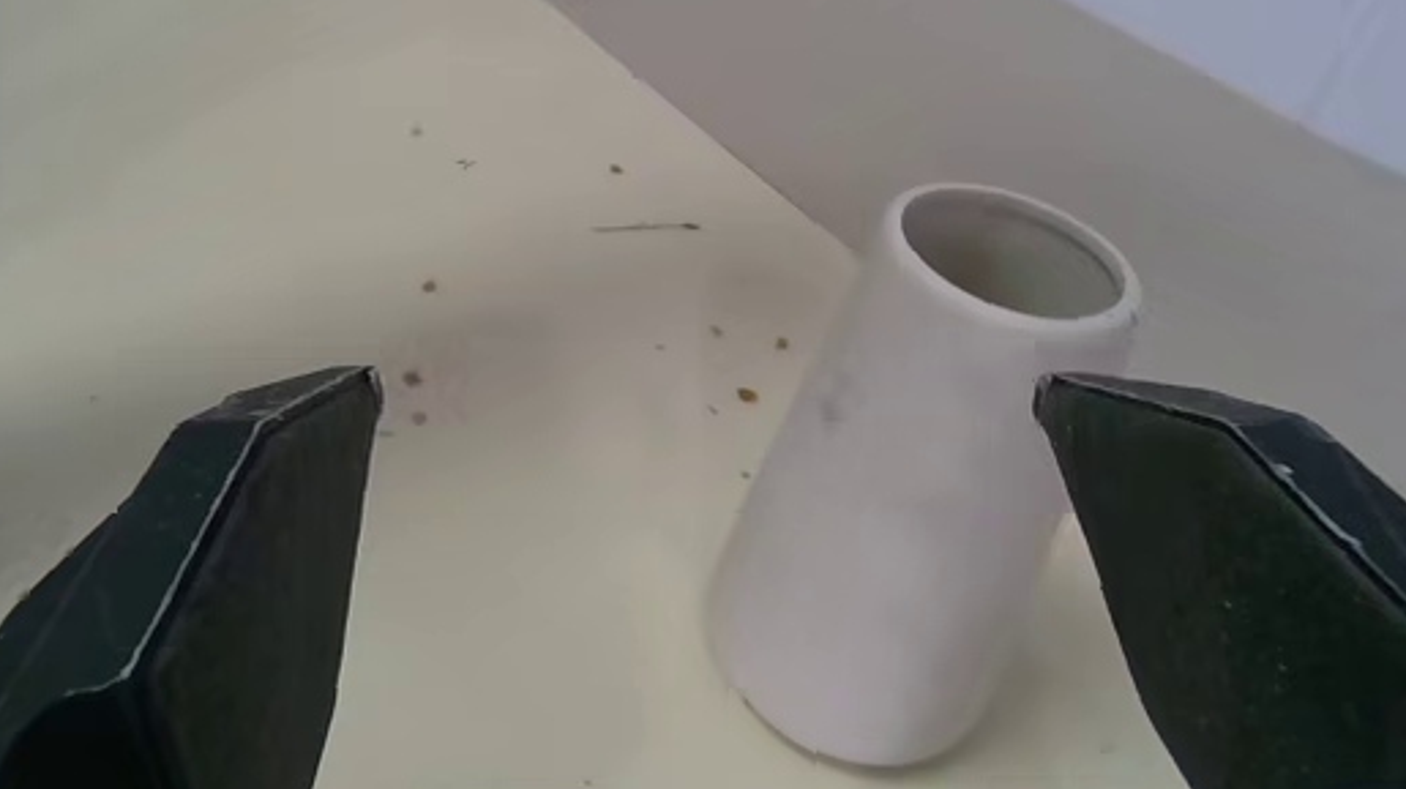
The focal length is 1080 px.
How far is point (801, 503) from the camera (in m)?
0.26
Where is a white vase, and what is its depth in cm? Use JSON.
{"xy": [880, 566], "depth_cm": 24.8}
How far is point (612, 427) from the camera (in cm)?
37.2
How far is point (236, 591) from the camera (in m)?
0.07
